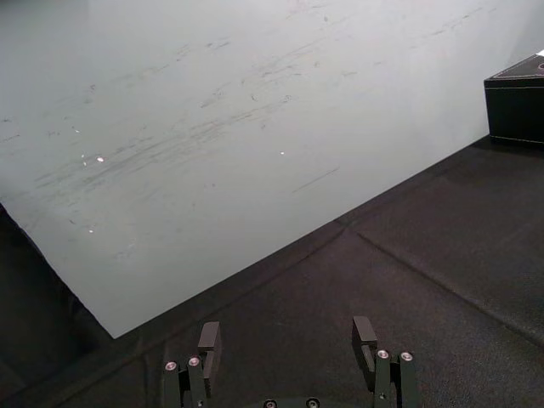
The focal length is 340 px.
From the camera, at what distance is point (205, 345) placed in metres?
0.165

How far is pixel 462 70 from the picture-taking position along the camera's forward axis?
0.736 meters

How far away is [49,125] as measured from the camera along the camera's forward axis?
0.611 metres

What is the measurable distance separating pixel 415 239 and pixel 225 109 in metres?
0.403

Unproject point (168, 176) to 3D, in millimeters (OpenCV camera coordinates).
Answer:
(-203, -53, 644)

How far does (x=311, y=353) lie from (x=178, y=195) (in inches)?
15.98

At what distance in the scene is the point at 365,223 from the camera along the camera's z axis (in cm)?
56.8

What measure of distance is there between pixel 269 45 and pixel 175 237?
0.411m

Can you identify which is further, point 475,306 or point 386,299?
point 386,299

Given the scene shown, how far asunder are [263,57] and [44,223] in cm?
52.4

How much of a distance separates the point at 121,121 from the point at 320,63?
0.389 metres

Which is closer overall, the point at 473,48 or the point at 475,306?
the point at 475,306

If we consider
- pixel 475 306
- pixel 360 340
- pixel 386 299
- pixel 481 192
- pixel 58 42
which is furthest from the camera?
pixel 58 42

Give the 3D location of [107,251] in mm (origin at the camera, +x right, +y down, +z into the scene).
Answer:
(-331, 93, 663)

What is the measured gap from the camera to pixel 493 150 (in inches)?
23.31

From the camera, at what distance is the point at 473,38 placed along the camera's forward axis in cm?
71.6

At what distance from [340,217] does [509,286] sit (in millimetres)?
332

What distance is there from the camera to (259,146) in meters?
0.661

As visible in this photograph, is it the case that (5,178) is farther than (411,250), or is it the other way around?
(5,178)

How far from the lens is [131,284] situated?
0.684 meters

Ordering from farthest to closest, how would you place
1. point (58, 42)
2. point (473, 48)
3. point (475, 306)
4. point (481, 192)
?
point (473, 48) > point (58, 42) > point (481, 192) > point (475, 306)

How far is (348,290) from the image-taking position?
17.37 inches

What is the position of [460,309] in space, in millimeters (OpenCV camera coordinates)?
(180, 103, 325)
